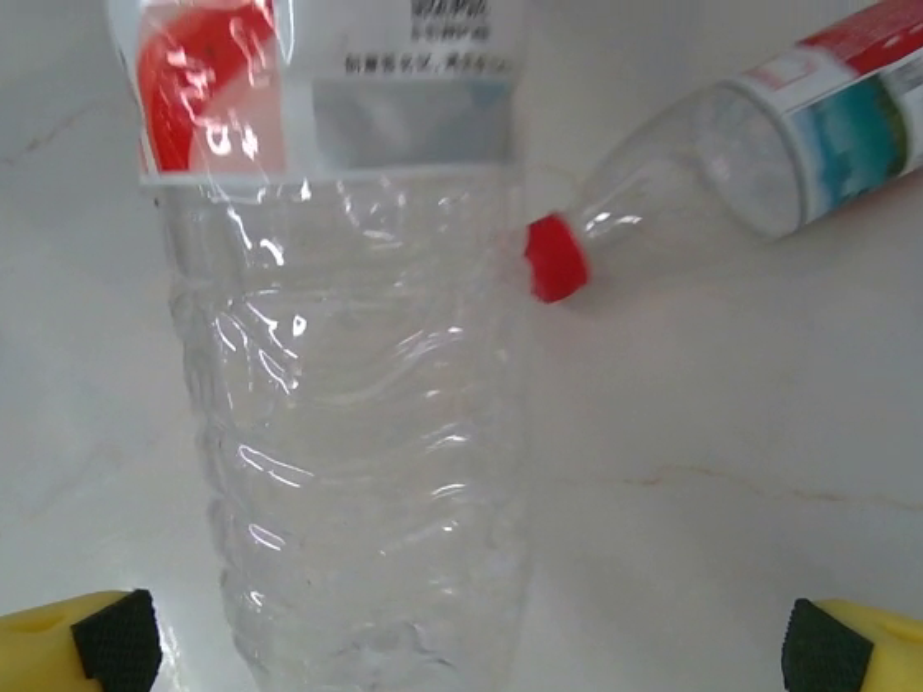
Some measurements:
TCP advance needed to reach the bottle at (x=763, y=152): 19.0 centimetres.
sideways and up-down end effector shift to the red label at (x=887, y=32): Right: 15.7 centimetres; up: 8.6 centimetres.
TCP correction for the bottle at (x=763, y=152): Right: 11.1 centimetres; up: 4.5 centimetres.
fingertip plane to the red label at (x=887, y=32): 21.0 centimetres.
